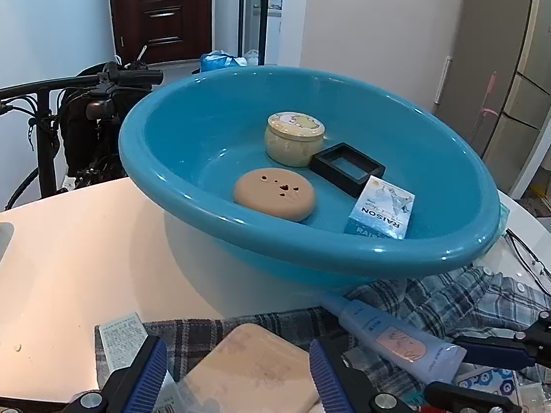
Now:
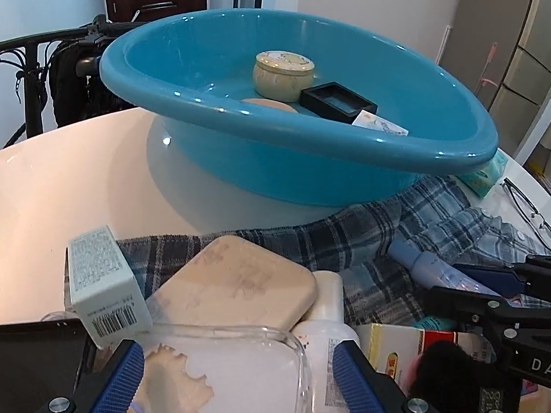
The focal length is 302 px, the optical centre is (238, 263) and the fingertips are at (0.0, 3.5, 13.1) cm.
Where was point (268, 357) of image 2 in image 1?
out of view
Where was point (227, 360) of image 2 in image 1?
out of view
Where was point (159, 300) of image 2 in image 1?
[190, 386]
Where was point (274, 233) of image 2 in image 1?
[290, 316]
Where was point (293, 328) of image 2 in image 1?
[307, 412]
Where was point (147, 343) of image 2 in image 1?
out of view
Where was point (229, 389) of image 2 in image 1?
out of view
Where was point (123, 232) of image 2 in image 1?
[149, 312]
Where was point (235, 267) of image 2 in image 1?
[257, 359]
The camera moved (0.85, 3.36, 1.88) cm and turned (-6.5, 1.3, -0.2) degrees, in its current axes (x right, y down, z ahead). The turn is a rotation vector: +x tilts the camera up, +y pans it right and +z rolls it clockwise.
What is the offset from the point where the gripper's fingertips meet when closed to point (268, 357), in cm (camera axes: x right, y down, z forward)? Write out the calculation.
Match in image 1: out of view, so can't triangulate
Depth by eye ≈ 11.8 cm
Right of the camera = (x − centre x) × depth / focal length = (268 − 238) × 11.8 / 302 = 1.2 cm
Down from the camera = (y − centre y) × depth / focal length = (357 − 263) × 11.8 / 302 = 3.7 cm
Offset = (right, down, depth) − fingertips = (1.2, 3.7, 11.8) − (0.0, 3.5, 13.1) = (1.2, 0.2, -1.3) cm
Would closing now pinch that exact spot? yes
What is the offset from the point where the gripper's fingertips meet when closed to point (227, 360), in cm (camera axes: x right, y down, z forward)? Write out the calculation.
Match in image 1: out of view, so can't triangulate
Depth by eye ≈ 12.0 cm
Right of the camera ≈ -0.5 cm
Down from the camera ≈ 4.0 cm
Offset = (right, down, depth) − fingertips = (-0.5, 4.0, 12.0) − (0.0, 3.5, 13.1) = (-0.5, 0.5, -1.1) cm
Would closing now pinch that exact spot? yes
